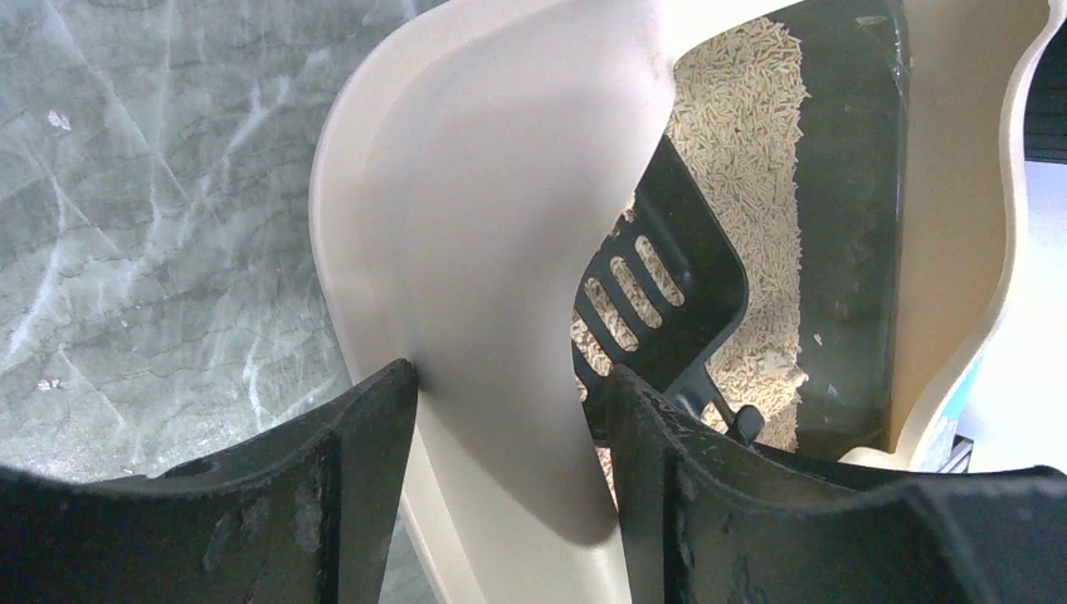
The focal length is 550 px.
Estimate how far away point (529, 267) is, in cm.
12.3
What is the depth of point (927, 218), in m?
0.261
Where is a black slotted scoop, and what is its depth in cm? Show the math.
Pixel: (668, 242)
Edge pixels: (603, 351), (743, 269)
Apparent size = √((743 − 603)² + (351 − 269)²) = 162 px
Actual size ≈ 6.9 cm
Distance from the camera = focal length × actual size / apparent size = 550 × 6.9 / 162 = 23.4 cm
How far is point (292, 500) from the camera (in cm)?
7.3
